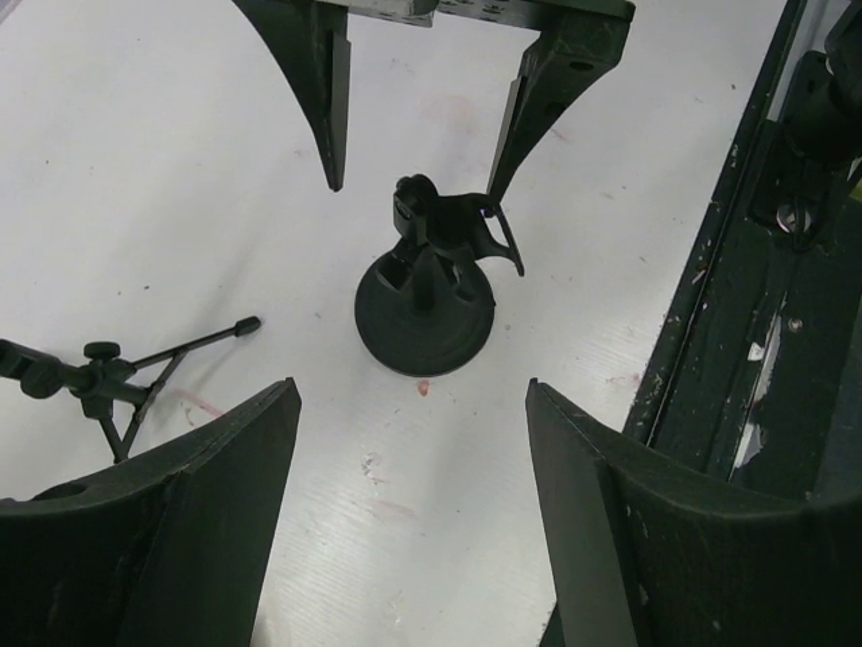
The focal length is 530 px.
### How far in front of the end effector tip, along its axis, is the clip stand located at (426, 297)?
0.217 metres

